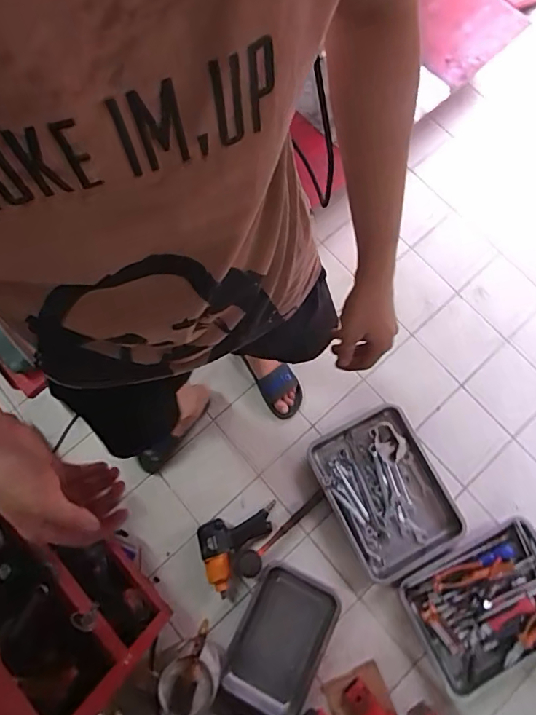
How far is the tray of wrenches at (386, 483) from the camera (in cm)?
131.7
